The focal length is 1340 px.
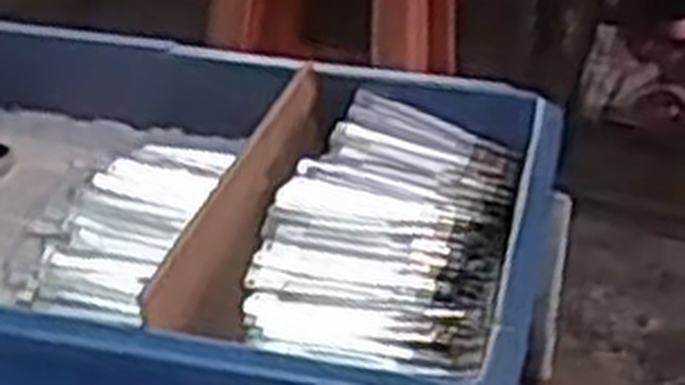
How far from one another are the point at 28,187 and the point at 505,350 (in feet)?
1.09

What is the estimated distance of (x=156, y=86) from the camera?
2.523 feet

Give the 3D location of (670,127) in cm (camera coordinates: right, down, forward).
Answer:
(47.9, -9.5, 203.0)

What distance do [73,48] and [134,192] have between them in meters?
0.12

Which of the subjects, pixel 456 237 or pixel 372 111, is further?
pixel 372 111

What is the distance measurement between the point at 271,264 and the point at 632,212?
1.31m

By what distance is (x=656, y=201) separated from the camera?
1893 mm

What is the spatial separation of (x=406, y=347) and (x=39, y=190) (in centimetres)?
24.5

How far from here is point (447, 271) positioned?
0.62m

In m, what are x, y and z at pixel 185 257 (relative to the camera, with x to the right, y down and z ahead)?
(-0.072, 0.030, 0.611)

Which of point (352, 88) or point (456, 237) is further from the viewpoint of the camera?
point (352, 88)

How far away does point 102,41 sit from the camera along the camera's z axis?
0.75 m

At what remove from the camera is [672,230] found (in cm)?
185.7

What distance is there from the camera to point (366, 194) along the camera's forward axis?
0.64 metres

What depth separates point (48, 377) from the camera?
521 millimetres

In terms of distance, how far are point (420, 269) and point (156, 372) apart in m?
0.16

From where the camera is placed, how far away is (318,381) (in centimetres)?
49.5

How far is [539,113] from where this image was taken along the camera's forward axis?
2.316ft

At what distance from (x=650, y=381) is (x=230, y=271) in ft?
3.53

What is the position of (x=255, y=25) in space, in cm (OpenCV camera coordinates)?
(-12.6, -24.1, 194.7)
